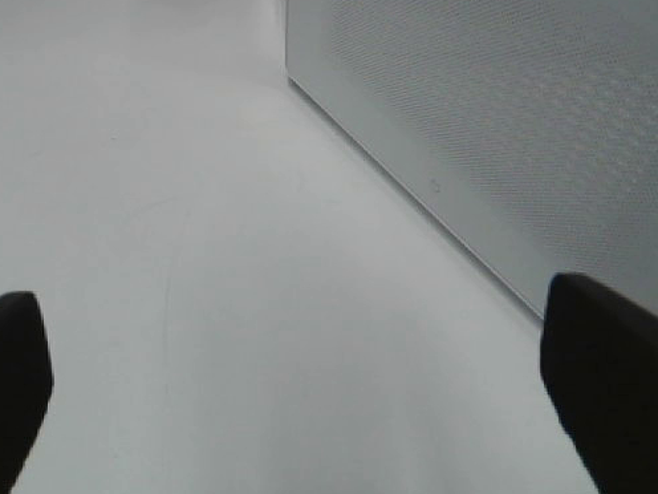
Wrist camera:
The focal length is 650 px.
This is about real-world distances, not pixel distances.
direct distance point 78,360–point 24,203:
13 cm.
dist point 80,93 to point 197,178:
14 cm.
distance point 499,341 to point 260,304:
15 cm.
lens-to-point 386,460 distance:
37 cm.
